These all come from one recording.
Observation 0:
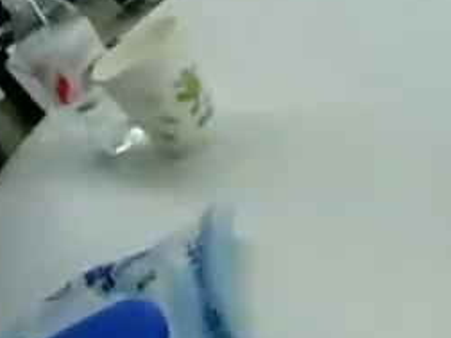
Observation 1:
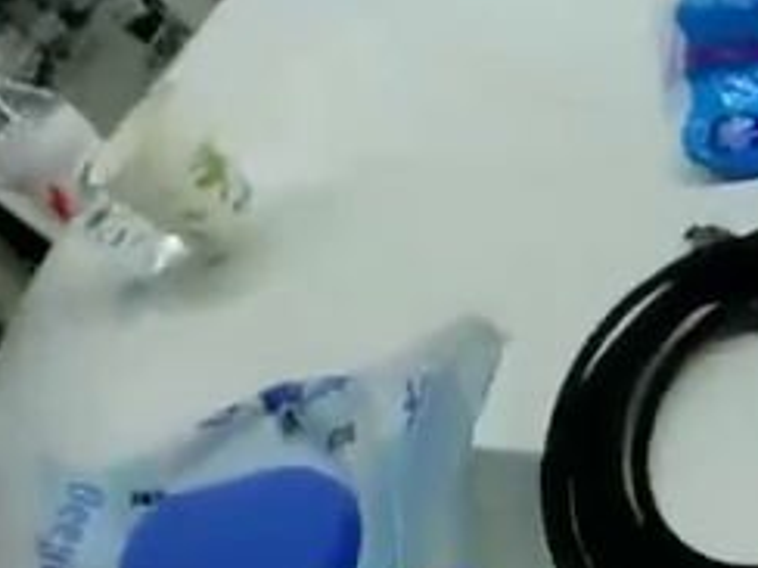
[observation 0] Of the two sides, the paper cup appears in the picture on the left.
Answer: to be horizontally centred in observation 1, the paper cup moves right.
